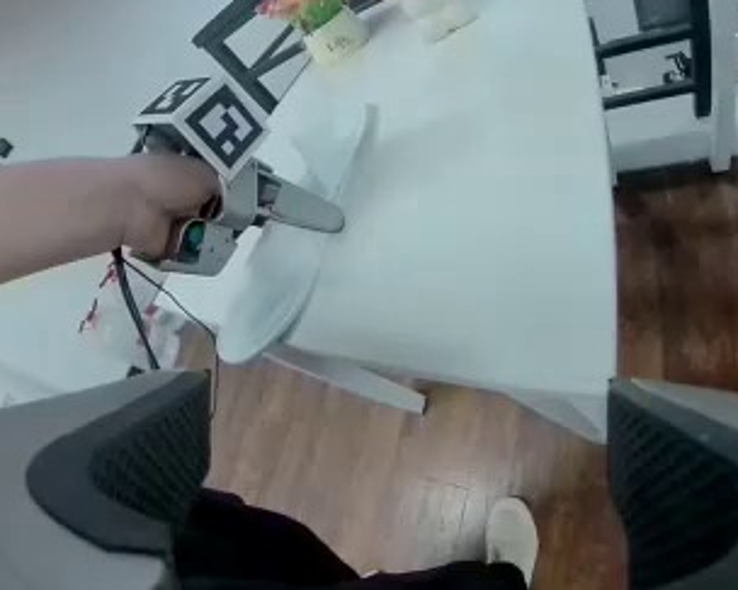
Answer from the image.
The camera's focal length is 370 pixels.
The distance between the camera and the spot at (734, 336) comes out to 0.668 metres.
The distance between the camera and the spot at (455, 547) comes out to 0.913 metres.
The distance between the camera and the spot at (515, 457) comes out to 0.927 metres.
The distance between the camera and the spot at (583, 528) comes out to 0.753 metres.
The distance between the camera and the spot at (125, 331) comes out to 1.947 metres.
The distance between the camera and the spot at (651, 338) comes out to 0.804 metres.
